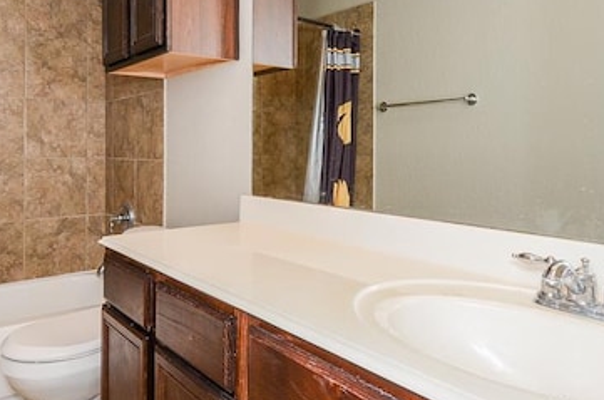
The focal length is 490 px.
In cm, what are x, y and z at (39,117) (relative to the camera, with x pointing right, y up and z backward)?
(-151, 47, -264)

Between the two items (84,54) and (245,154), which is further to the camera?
(84,54)

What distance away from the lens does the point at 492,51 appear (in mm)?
1137

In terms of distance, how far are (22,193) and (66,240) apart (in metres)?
0.37

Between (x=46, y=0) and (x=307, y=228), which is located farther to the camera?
(x=46, y=0)

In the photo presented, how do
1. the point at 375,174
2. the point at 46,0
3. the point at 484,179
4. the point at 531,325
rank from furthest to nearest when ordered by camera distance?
the point at 46,0 → the point at 375,174 → the point at 484,179 → the point at 531,325

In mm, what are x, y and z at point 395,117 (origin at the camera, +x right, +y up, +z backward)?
(256, 232, -1353)

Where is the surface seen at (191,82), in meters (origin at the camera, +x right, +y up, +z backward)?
(-0.50, 0.53, -2.10)

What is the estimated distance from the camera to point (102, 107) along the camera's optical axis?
2.86 meters

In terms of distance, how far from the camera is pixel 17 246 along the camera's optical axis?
2633 mm

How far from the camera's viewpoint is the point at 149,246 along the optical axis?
1.40 meters

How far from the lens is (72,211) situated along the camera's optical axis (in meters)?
2.82

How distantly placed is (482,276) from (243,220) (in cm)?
94

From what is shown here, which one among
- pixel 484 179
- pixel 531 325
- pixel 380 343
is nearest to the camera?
pixel 380 343

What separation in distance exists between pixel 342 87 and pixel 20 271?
86.0 inches

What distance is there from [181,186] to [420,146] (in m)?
1.26

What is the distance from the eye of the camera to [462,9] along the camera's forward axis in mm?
1178

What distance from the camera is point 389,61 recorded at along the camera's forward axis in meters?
1.35

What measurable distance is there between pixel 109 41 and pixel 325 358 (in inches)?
69.2

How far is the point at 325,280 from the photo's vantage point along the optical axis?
3.59ft

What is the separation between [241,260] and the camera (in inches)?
49.7

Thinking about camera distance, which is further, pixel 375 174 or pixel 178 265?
pixel 375 174

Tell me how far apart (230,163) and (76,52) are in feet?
5.05
